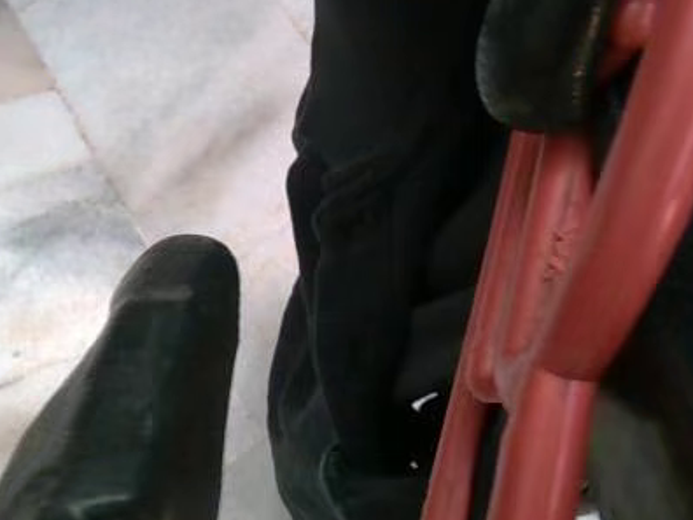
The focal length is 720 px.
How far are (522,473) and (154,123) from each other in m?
0.852

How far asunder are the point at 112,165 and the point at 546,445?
82.9cm

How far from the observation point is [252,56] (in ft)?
3.048

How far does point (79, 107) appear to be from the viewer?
0.861 meters

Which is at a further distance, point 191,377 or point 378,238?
point 378,238

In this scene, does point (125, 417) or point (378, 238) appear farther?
point (378, 238)

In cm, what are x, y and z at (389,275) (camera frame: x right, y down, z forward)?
(1.1, 0.4, 18.0)

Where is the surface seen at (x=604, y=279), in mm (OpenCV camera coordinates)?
(26, 2, 72)

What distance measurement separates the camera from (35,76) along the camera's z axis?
868 millimetres

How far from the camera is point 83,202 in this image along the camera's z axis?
817mm

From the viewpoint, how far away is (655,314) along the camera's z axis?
0.076 m

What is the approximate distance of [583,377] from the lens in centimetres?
7.8

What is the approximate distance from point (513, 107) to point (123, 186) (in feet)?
2.635

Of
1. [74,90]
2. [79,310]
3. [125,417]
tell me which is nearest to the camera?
[125,417]

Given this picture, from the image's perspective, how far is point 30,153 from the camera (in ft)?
2.720

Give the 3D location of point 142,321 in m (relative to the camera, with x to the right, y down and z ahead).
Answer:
(-0.021, 0.006, 0.074)

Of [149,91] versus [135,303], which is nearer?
[135,303]

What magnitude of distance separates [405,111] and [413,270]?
0.141ft

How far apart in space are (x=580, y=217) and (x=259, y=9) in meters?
0.953

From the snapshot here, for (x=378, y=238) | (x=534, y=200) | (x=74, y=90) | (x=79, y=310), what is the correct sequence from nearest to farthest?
(x=534, y=200) < (x=378, y=238) < (x=79, y=310) < (x=74, y=90)

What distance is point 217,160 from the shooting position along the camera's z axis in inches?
34.01

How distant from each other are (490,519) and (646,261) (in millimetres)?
34

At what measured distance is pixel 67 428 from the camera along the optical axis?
62 mm
